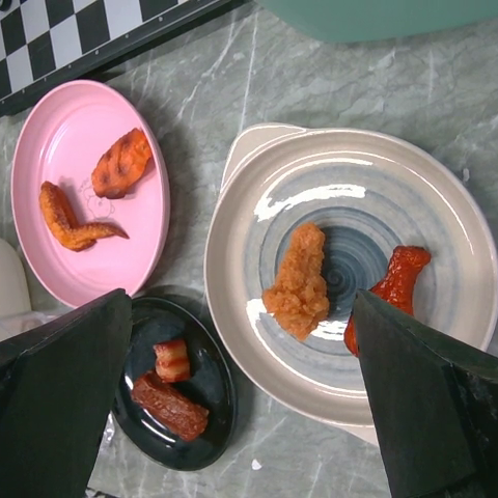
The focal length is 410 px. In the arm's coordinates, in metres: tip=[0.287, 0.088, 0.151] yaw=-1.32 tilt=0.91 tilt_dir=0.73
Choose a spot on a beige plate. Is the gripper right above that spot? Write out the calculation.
Beige plate: at (413, 197)
Going straight down, the gripper lands at: (354, 258)
Offset right in the image ≈ 0.034 m
Offset up in the image ≈ 0.038 m
Image right, in the arm's axes = (cos(yaw), sin(yaw)) = (cos(-1.32), sin(-1.32)) = (0.248, -0.969)
Image up, in the arm's axes = (-sin(yaw), cos(yaw)) = (0.969, 0.248)
Move = offset right * image right + offset up * image up = 0.034 * (0.248, -0.969) + 0.038 * (0.969, 0.248) = (0.045, -0.024) m
Target = tip + move = (0.287, 0.088) + (0.045, -0.024) = (0.332, 0.064) m
Length of the move = sqrt(0.045^2 + (-0.024)^2) = 0.051 m
Lined up (within 0.02 m)? 0.051 >= 0.02, so no
